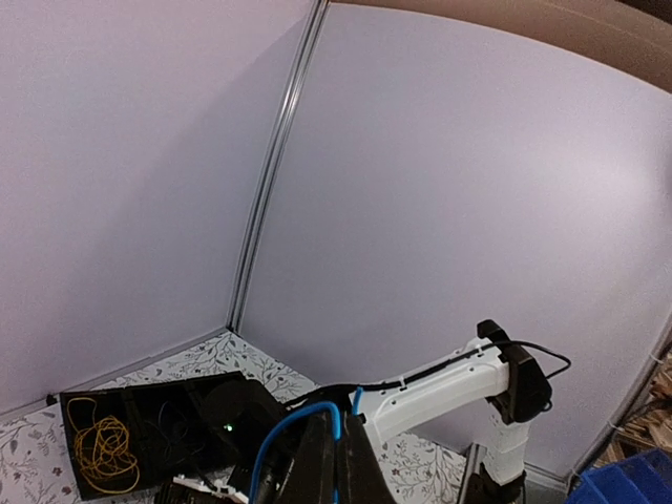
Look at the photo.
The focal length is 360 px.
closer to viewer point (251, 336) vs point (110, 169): point (110, 169)
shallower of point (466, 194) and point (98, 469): point (98, 469)
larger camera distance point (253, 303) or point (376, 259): point (253, 303)
